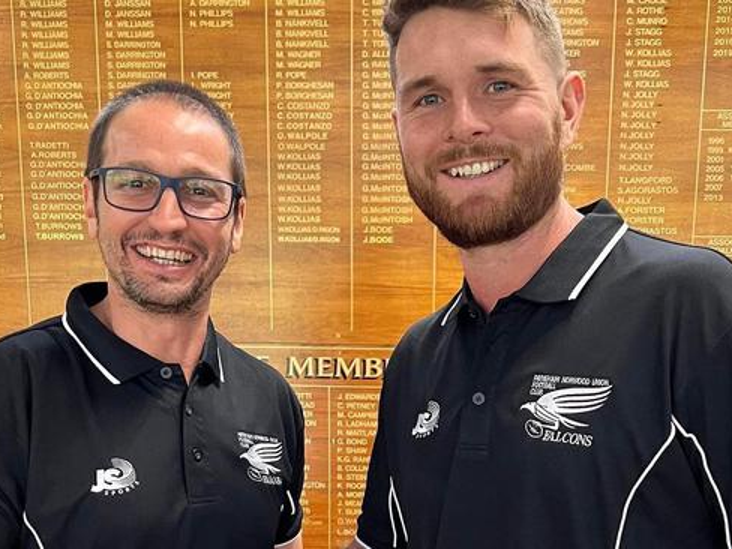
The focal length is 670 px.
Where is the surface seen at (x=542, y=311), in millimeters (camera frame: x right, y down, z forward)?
(296, 62, 1128)

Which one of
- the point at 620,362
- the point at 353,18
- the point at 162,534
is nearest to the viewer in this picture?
the point at 620,362

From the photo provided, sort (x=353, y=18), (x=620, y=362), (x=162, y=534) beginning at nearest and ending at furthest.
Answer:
(x=620, y=362), (x=162, y=534), (x=353, y=18)

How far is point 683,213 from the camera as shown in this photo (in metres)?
2.14

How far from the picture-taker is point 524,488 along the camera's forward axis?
3.44ft

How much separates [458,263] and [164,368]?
1105 millimetres

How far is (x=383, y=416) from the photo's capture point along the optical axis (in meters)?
1.43

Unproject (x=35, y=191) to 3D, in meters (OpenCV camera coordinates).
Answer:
(-1.07, -0.27, 2.15)

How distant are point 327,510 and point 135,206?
4.45 feet

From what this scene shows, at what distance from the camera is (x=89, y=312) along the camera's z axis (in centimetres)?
141

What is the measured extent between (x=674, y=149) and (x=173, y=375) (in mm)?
1670

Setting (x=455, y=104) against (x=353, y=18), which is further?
(x=353, y=18)

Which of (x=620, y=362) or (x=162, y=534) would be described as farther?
(x=162, y=534)

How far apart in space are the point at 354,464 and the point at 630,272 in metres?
1.41

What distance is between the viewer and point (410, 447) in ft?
4.07

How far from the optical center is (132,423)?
130cm

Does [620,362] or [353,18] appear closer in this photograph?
[620,362]

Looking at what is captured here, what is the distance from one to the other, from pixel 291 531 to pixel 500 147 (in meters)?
1.04

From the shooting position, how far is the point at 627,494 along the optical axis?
3.31 feet

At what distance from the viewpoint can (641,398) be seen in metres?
1.02

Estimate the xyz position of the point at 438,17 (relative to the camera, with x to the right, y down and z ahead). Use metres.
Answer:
(0.12, -0.44, 1.15)

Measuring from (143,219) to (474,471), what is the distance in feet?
2.65

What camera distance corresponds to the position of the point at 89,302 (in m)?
1.51
